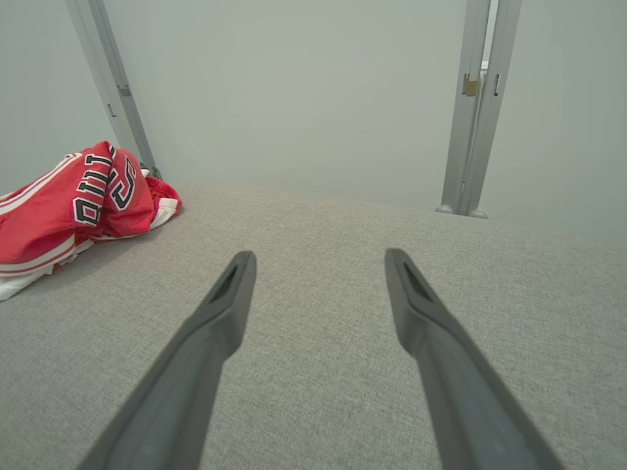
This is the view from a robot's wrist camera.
Q: Is it point (4, 452) or point (501, 160) that's closer to the camera?
(a) point (501, 160)
(b) point (4, 452)
A: (b) point (4, 452)
Q: Is it point (375, 343) or point (471, 390) that's closer to the camera?
(a) point (471, 390)
(b) point (375, 343)
A: (a) point (471, 390)
Q: Is it point (268, 135) or point (436, 53) that's closer to the camera?
(a) point (268, 135)
(b) point (436, 53)
A: (b) point (436, 53)
Q: Need depth of point (6, 299) from the camera.
(a) 33.5 centimetres
(b) 19.4 centimetres
(c) 11.2 centimetres
A: (a) 33.5 centimetres
Q: what is distance between point (375, 343) and point (6, 299)
(a) 10.0 centimetres
(b) 78.3 centimetres
(c) 39.4 centimetres
(d) 19.9 centimetres
A: (c) 39.4 centimetres
